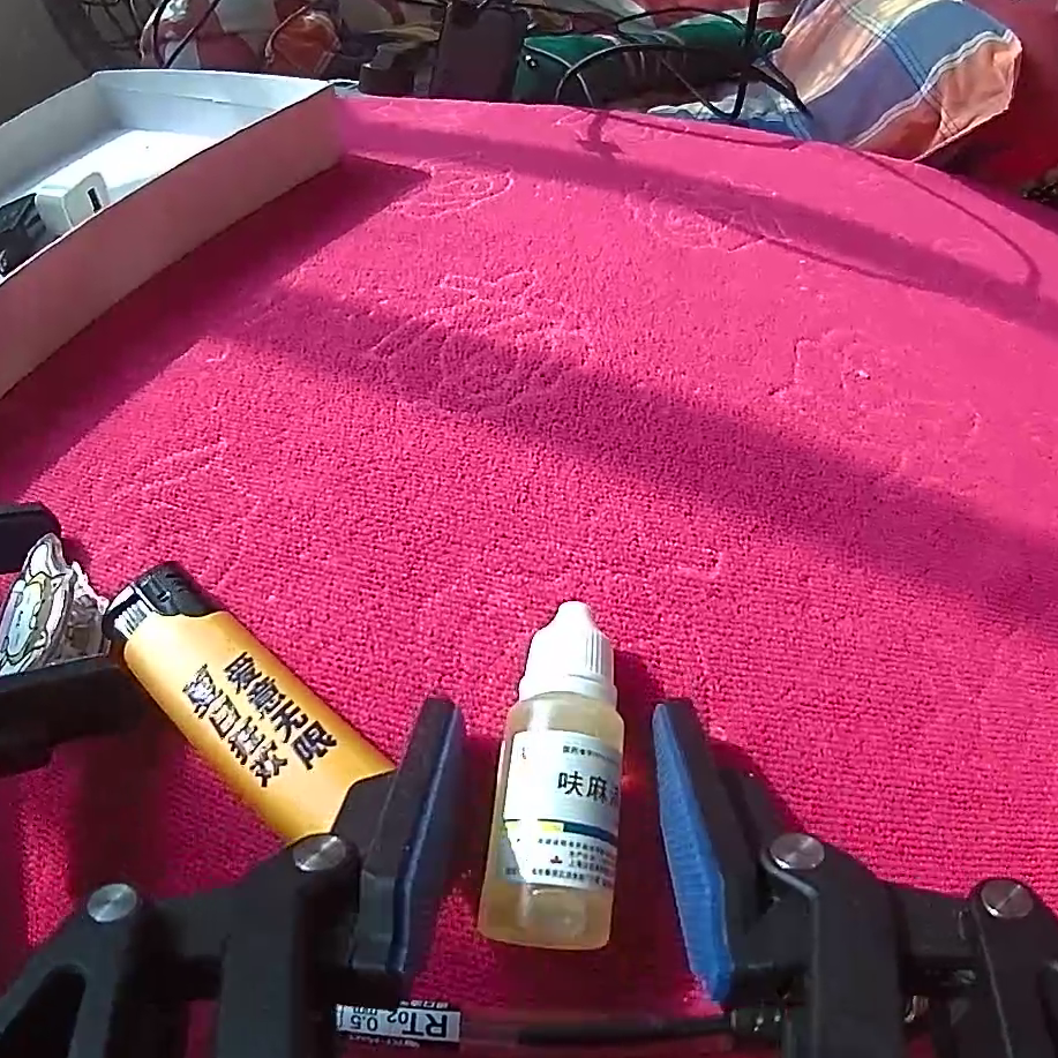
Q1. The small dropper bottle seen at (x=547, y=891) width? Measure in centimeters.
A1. 1.9 cm

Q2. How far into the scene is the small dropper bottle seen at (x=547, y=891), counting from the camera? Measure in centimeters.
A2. 9.1 cm

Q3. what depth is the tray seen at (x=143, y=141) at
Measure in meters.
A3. 0.319 m

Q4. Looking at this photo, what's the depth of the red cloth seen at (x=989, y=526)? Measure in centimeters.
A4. 15.5 cm

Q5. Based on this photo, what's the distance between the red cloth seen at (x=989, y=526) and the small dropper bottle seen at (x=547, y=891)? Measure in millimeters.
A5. 138 mm

